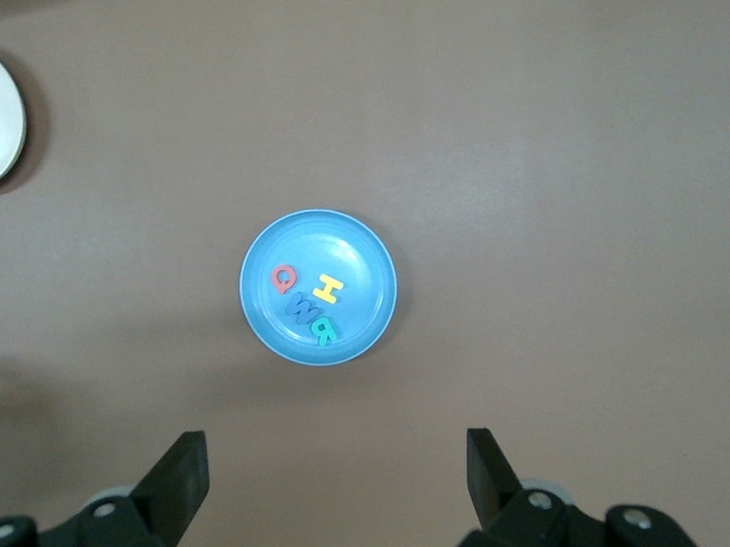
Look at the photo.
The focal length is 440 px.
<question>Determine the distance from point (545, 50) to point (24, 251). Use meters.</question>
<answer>0.732</answer>
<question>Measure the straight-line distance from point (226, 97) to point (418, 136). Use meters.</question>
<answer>0.252</answer>
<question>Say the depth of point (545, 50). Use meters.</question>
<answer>0.544</answer>
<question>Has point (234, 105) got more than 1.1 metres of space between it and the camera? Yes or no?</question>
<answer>no</answer>
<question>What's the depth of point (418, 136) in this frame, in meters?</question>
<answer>0.559</answer>
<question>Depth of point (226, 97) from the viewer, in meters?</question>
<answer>0.566</answer>
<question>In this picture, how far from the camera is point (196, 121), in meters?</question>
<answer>0.570</answer>
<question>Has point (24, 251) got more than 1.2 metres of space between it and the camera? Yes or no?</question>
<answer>no</answer>
